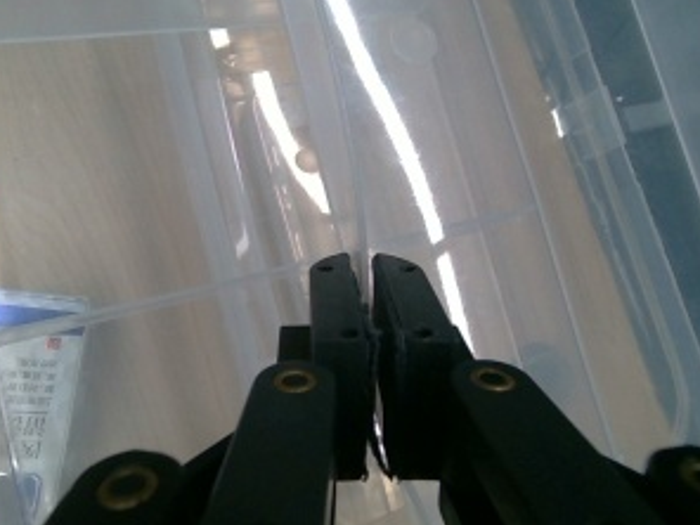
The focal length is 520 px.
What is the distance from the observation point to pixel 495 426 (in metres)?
0.063

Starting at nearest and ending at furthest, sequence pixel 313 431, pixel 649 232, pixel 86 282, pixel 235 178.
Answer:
1. pixel 313 431
2. pixel 86 282
3. pixel 235 178
4. pixel 649 232

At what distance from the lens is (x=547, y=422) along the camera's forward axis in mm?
63

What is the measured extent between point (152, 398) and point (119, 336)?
0.029m

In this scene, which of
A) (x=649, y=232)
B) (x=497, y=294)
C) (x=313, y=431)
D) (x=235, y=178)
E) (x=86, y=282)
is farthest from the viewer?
(x=649, y=232)

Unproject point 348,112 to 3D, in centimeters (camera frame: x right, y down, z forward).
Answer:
(-0.1, -7.6, 26.0)

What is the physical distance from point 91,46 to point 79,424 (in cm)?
16.7

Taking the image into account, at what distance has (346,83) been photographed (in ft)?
0.864

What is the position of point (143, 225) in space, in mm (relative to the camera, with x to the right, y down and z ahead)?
(-90, -16, 218)

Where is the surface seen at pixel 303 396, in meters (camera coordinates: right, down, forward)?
(-0.006, 0.018, 0.067)

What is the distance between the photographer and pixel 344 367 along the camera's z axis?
0.078 m

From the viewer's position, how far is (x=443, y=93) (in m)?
0.285

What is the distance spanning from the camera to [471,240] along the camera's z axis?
0.882 ft

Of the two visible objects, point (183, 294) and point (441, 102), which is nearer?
point (183, 294)

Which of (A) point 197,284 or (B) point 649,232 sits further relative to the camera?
(B) point 649,232

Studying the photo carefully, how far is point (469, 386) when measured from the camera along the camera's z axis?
0.231ft

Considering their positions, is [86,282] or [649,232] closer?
[86,282]

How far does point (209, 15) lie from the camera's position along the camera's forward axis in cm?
24.9

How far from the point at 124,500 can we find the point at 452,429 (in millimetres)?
42

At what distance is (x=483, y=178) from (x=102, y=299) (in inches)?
7.84

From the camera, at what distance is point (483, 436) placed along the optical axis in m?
0.061

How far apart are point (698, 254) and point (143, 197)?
0.999 ft

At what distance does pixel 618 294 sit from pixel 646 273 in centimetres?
2.5
